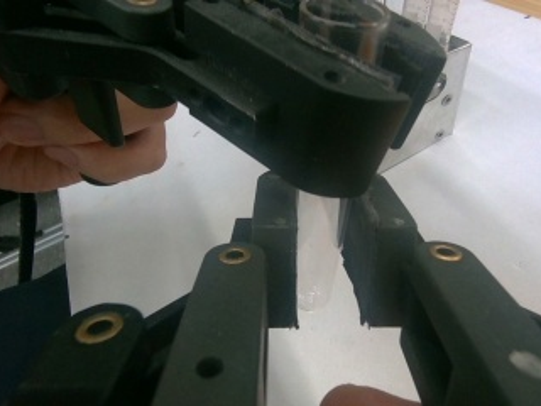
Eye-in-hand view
Point (251,80) sits 64 millimeters from the camera.
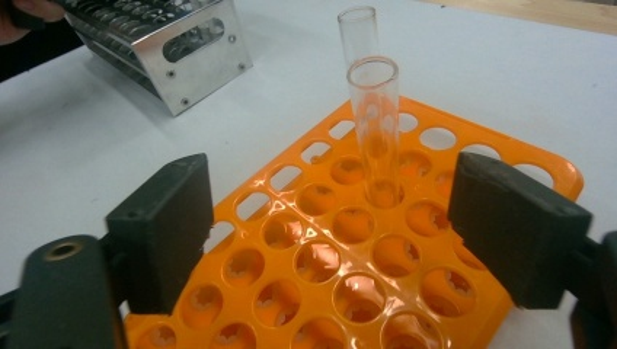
Point (108,330) sits 46 millimeters from the camera.
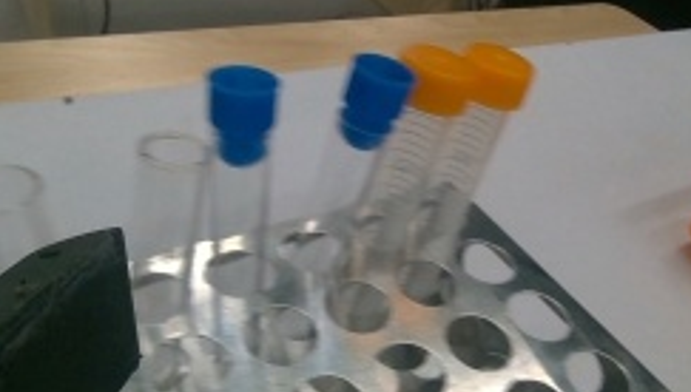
Point (675,367) sits 267 millimeters from the camera.
